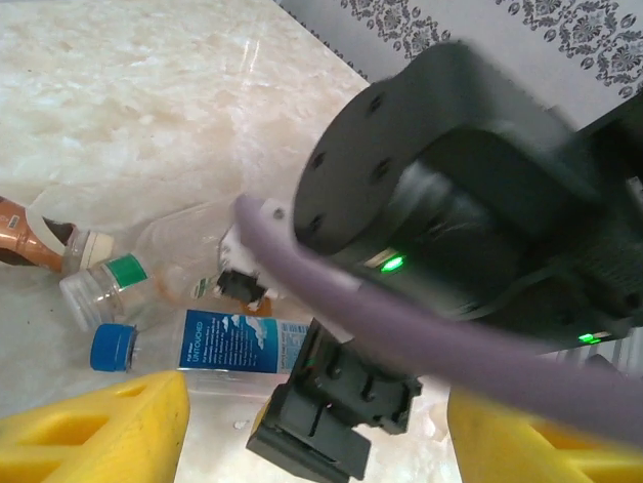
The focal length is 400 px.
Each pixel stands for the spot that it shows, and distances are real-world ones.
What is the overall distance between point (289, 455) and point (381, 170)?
156mm

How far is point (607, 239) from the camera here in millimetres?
99

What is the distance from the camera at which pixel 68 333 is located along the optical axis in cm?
27.8

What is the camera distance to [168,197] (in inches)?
14.79

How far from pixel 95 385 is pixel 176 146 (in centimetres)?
24.6

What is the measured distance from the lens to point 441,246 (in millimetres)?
103

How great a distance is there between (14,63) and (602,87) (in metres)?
0.682

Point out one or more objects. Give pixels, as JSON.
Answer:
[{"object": "blue-labelled water bottle", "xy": [237, 346]}]

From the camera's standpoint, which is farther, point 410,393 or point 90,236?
point 90,236

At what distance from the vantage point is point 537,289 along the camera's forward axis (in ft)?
0.374

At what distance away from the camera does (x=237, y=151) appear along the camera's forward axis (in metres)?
0.444

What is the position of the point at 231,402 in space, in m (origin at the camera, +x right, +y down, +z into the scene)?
(-0.066, 0.118, 0.293)

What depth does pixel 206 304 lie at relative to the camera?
32.9 centimetres

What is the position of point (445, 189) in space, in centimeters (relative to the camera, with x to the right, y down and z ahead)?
(2.9, -1.2, 9.6)

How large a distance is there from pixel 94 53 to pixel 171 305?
1.055 feet

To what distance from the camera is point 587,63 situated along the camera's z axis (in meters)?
0.520

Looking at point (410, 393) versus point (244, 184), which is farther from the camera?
point (244, 184)

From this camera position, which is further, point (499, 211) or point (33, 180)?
point (33, 180)
